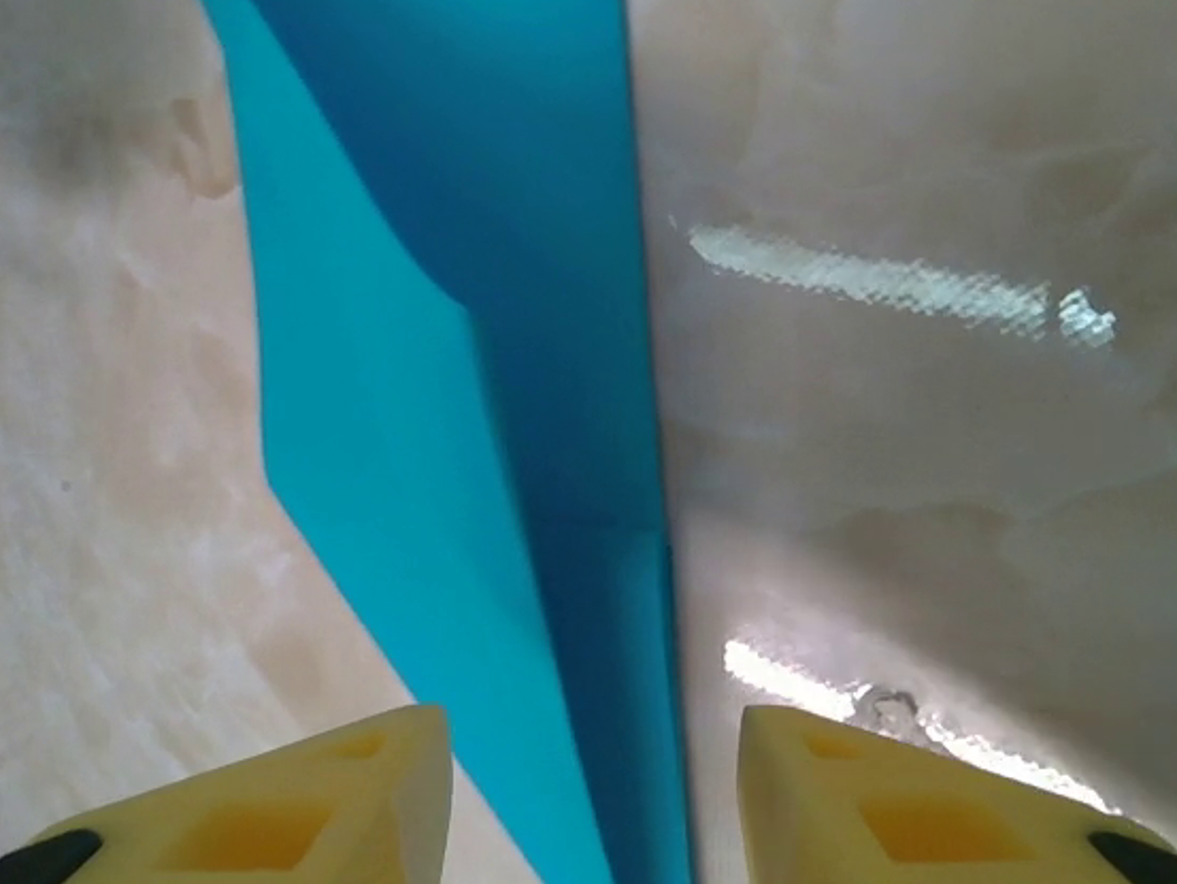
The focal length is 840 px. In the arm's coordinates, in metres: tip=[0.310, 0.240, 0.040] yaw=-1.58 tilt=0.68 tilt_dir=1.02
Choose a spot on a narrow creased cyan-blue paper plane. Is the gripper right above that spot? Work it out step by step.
Narrow creased cyan-blue paper plane: pixel (428, 69)
Going straight down, the gripper lands at: (729, 649)
Offset right in the picture: about -0.052 m
Offset up in the picture: about 0.089 m
Picture right, in the arm's axes = (cos(yaw), sin(yaw)) = (cos(-1.58), sin(-1.58)) = (-0.009, -1.000)
Picture up, in the arm's axes = (-sin(yaw), cos(yaw)) = (1.000, -0.009)
Move = offset right * picture right + offset up * picture up = -0.052 * (-0.009, -1.000) + 0.089 * (1.000, -0.009) = (0.089, 0.051) m
Target = tip + move = (0.310, 0.240) + (0.089, 0.051) = (0.399, 0.291) m
Length of the move = sqrt(0.089^2 + 0.051^2) = 0.103 m
Lined up (within 0.02 m)? 0.103 >= 0.02, so no
